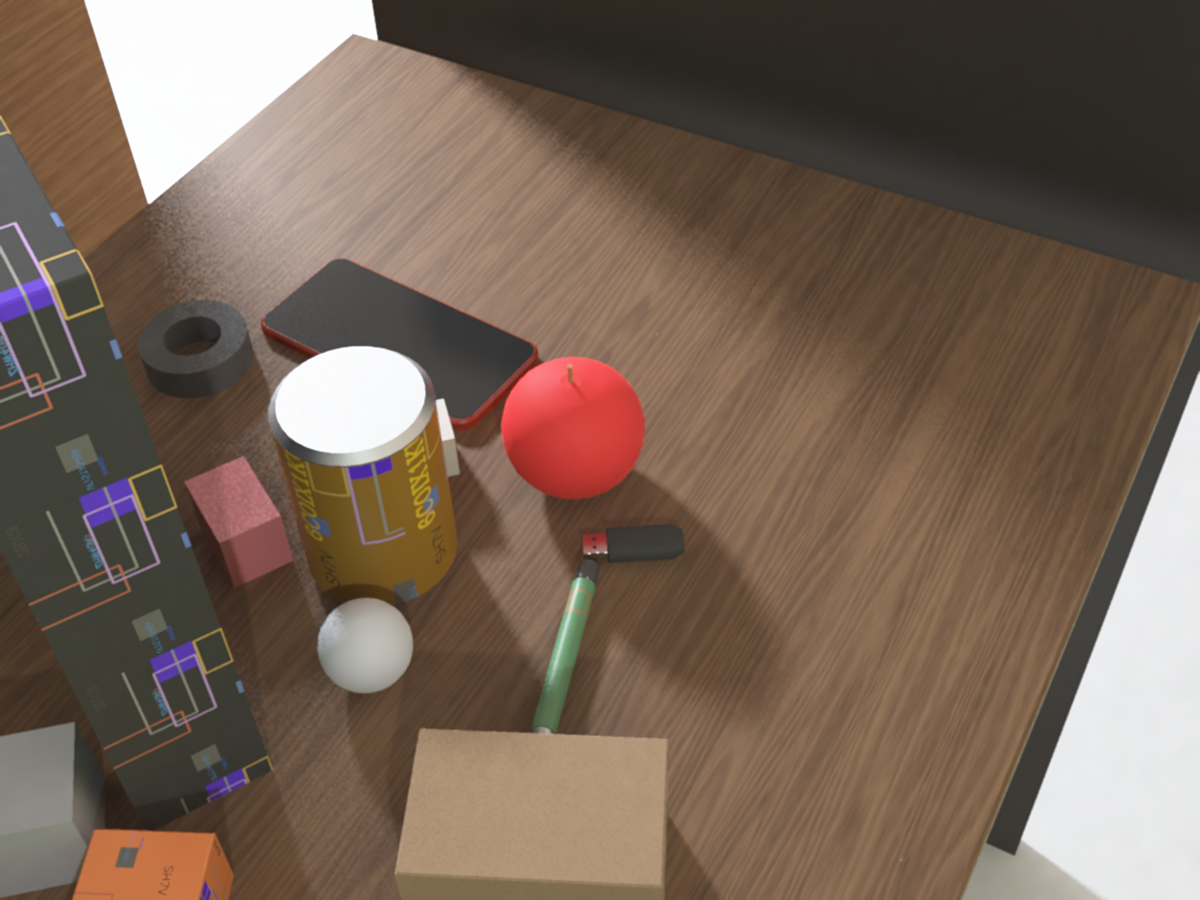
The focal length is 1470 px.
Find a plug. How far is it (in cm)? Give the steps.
Position in the image: (635, 543)
Edge pixels: (583, 547), (683, 540)
Apparent span = sqrt((683 - 583)**2 + (547 - 540)**2) = 100 px
True span ~ 4.9 cm
Distance from the camera = focal length * true span / apparent span = 1470 * 4.9 / 100 = 72.0 cm
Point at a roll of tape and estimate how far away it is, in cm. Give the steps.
Position in the image: (200, 367)
Edge pixels: (144, 366), (247, 332)
Apparent span = sqrt((247 - 144)**2 + (366 - 332)**2) = 108 px
True span ~ 5.8 cm
Distance from the camera = focal length * true span / apparent span = 1470 * 5.8 / 108 = 78.9 cm
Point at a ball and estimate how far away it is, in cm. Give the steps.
Position in the image: (365, 645)
Edge pixels: (318, 645), (412, 645)
Apparent span = 412 - 318 = 94 px
True span ~ 4.1 cm
Distance from the camera = focal length * true span / apparent span = 1470 * 4.1 / 94 = 64.1 cm
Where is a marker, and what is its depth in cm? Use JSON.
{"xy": [566, 649], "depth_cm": 67.8}
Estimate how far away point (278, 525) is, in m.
0.710
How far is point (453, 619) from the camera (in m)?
0.705
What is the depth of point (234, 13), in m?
2.509
